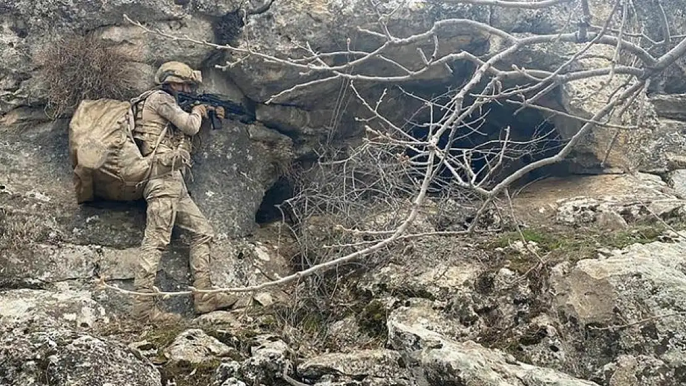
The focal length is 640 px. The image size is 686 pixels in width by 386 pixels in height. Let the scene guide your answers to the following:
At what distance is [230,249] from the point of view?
620 cm

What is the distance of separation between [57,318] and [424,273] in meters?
2.92

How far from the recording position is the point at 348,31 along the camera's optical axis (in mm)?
6484

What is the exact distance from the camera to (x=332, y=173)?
6.67 m

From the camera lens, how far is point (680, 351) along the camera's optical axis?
12.1ft

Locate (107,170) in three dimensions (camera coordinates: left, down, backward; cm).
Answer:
(207, -20, -561)

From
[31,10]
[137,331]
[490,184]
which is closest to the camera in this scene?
[137,331]

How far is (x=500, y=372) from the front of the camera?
12.2 feet

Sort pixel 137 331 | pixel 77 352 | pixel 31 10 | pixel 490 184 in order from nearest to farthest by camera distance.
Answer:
pixel 77 352 < pixel 137 331 < pixel 31 10 < pixel 490 184

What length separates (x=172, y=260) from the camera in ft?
19.5

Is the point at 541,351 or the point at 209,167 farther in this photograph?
the point at 209,167

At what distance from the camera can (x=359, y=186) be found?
7.01 metres

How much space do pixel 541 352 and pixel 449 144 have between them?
153 centimetres

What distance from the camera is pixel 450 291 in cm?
478

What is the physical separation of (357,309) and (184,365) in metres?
1.57

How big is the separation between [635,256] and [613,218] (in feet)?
4.31

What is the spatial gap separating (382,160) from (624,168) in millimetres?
2489

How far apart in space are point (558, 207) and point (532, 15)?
87.5 inches

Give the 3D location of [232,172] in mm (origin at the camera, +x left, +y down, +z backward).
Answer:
(1151, -219, -6652)

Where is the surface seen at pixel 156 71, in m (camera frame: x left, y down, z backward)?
(1.84, -1.20, -6.31)

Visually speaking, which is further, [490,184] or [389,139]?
[490,184]

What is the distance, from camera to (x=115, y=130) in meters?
5.69

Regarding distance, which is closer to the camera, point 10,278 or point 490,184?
point 10,278
